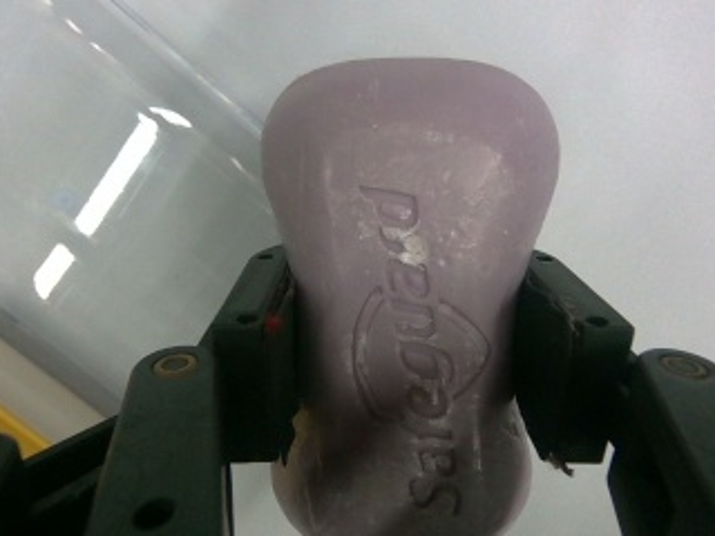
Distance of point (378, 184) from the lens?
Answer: 70 mm
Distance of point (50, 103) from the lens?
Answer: 138 mm
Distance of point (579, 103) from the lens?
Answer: 138 mm
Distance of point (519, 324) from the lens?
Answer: 83 mm
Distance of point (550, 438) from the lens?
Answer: 73 mm
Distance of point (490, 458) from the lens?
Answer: 76 mm
